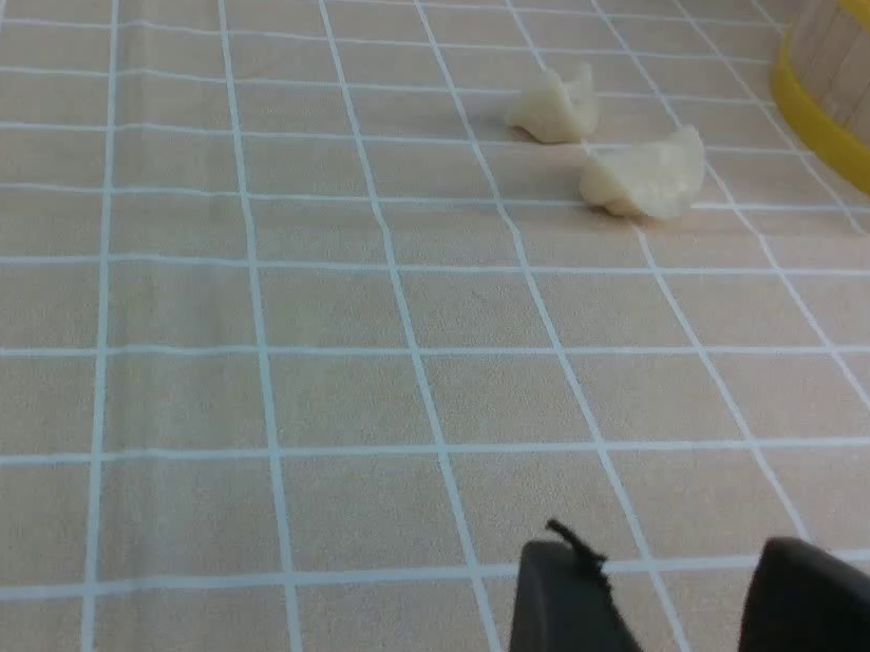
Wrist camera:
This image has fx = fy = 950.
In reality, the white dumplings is 4.0 centimeters wide.
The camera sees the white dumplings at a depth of 38.9 centimeters.
